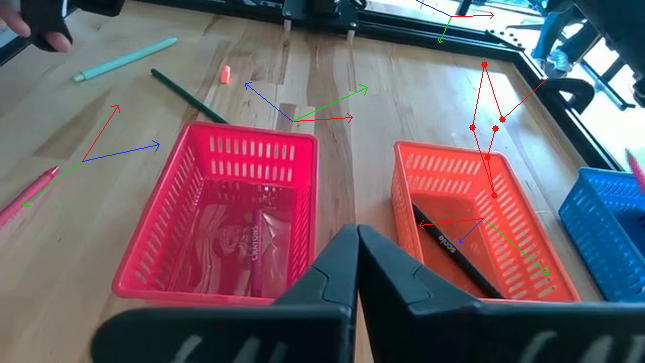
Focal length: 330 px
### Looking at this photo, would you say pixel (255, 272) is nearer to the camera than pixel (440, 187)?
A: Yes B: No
A

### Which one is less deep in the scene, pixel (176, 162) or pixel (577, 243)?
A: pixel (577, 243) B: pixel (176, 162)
B

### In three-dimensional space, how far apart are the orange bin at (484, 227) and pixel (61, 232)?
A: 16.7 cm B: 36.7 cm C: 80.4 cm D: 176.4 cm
B

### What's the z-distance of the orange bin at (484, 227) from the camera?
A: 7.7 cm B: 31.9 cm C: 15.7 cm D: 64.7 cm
B

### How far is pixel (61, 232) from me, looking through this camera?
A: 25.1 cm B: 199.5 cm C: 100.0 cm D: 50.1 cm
A

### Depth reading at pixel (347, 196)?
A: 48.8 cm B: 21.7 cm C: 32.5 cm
C

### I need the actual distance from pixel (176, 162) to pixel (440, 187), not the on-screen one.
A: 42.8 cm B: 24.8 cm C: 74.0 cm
B

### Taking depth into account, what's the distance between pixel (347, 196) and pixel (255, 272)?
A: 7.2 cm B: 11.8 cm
B

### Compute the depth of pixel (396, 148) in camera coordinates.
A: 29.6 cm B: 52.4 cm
A

